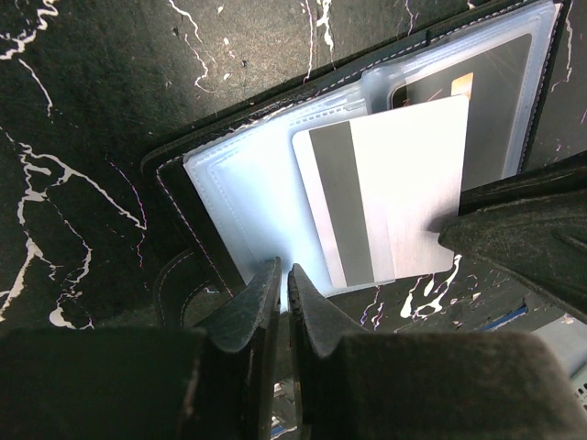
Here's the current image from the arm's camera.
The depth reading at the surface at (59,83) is 0.09 m.
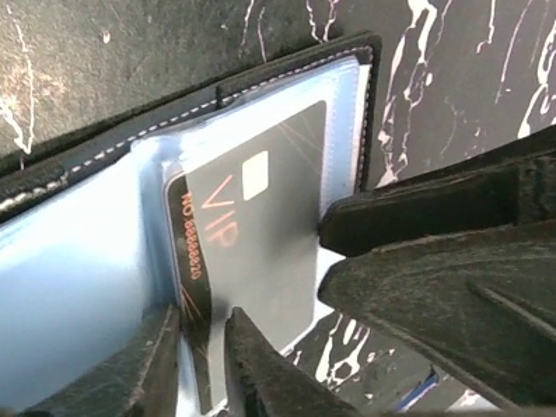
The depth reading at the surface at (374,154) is 0.20 m.
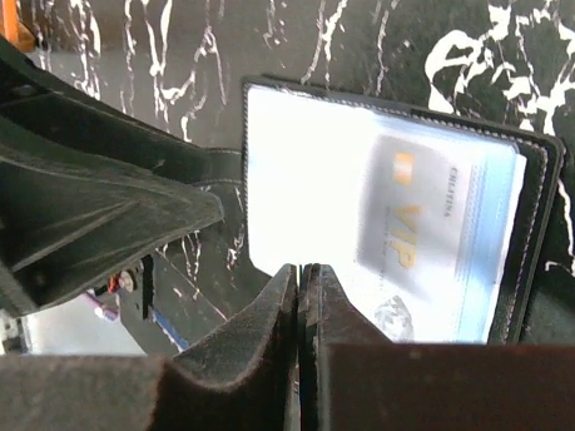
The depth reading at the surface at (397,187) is 0.18 m.
